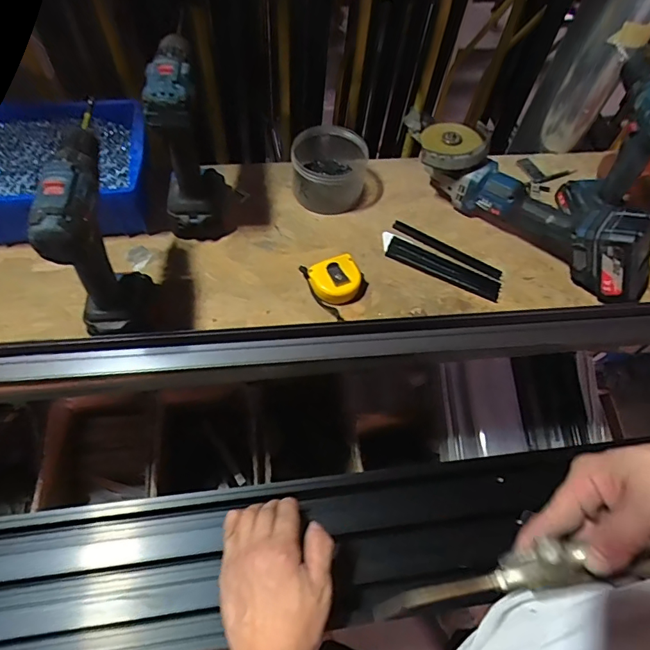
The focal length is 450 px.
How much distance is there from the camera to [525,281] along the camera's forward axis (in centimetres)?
67.2

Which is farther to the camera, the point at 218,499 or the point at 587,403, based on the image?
the point at 587,403

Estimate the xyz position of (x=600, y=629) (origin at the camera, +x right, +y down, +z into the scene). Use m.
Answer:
(0.170, 0.187, 0.280)

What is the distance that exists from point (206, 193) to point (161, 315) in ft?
0.63

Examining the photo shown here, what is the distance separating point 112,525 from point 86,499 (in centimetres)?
66.1

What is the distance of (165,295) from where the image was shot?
61.0 centimetres

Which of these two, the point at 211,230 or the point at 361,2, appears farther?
the point at 361,2

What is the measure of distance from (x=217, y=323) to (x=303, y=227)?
0.20 meters

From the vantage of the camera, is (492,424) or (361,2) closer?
(361,2)

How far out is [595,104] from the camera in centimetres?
75.4

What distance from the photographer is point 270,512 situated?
0.44 metres

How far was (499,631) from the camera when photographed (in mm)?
359

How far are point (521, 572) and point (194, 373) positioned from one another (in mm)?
409

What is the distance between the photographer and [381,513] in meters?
0.49

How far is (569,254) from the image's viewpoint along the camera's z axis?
64.0 cm

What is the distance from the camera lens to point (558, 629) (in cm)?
31.6

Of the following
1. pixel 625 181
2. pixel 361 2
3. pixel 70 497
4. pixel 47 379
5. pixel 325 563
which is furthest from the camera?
pixel 70 497

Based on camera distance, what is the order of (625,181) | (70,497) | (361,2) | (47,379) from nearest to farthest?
(47,379)
(625,181)
(361,2)
(70,497)

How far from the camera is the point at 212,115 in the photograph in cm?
93.2

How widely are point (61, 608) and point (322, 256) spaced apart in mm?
501

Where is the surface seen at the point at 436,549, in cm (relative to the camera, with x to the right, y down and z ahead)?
(11.4, 23.0, 46.7)

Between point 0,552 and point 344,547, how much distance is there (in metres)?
0.34

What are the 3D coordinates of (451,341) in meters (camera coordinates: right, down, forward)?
(0.173, 0.023, 0.620)
